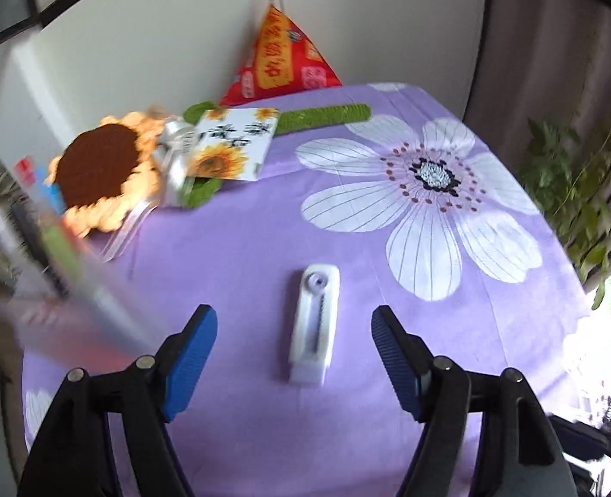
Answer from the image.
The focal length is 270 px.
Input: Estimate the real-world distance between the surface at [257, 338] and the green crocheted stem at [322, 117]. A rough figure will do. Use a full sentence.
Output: Measured point to point, the surface at [257, 338] and the green crocheted stem at [322, 117] are 23 cm apart.
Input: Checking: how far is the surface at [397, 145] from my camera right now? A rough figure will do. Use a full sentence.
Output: The distance between the lens and the surface at [397, 145] is 25 cm.
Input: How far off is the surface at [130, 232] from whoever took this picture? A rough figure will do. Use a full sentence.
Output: The camera is separated from the surface at [130, 232] by 21 cm.
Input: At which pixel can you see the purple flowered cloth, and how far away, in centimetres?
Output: [253, 227], 21 cm
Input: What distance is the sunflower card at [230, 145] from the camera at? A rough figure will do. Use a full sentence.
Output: From the viewpoint of this photo, the sunflower card at [230, 145] is 23 cm away.
